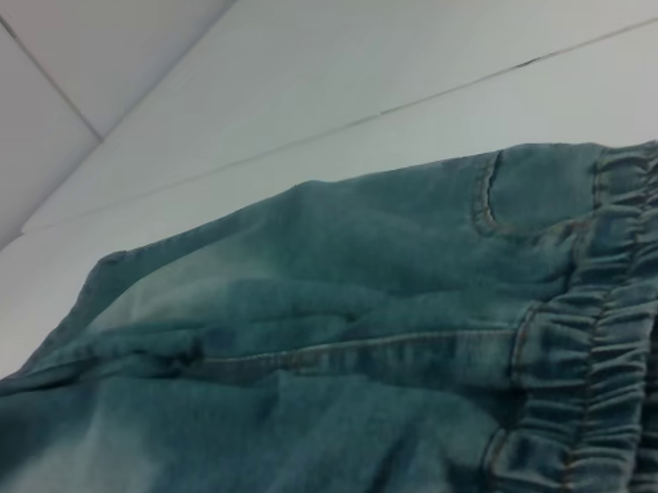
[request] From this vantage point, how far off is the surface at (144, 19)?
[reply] 1.197 m.
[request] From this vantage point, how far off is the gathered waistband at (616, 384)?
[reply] 0.277 m.
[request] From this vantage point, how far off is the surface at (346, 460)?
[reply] 0.308 m.
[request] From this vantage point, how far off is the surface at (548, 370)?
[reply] 0.293 m.
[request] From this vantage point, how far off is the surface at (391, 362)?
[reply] 0.341 m.
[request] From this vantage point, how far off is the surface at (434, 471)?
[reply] 0.288 m.
